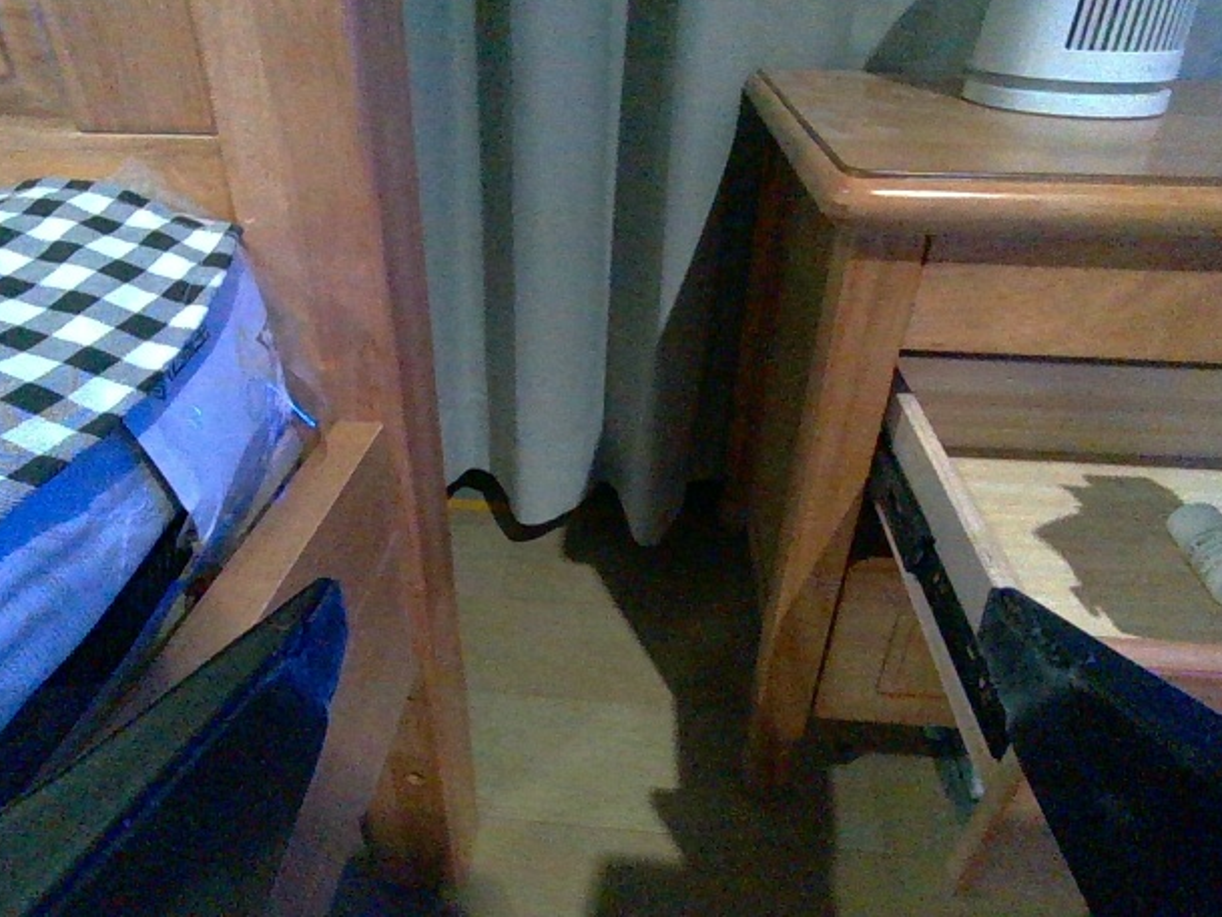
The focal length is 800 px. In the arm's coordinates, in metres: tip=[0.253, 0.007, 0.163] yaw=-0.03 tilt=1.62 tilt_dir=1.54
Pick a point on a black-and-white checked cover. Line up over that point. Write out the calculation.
Black-and-white checked cover: pixel (69, 338)
Going straight down, the gripper lands: below the image
Offset right in the image ≈ -0.163 m
Offset up in the image ≈ 0.147 m
Image right, in the arm's axes = (cos(yaw), sin(yaw)) = (cos(-0.03), sin(-0.03)) = (1.000, -0.030)
Image up, in the arm's axes = (-sin(yaw), cos(yaw)) = (0.030, 1.000)
Move = offset right × image right + offset up × image up = -0.163 × (1.000, -0.030) + 0.147 × (0.030, 1.000) = (-0.159, 0.152) m
New position = tip + move = (0.253, 0.007) + (-0.159, 0.152) = (0.094, 0.159) m
Length of the move = √((-0.159)² + 0.152²) = 0.220 m
Already lined up (within 0.02 m)? 0.220 ≥ 0.02, so no
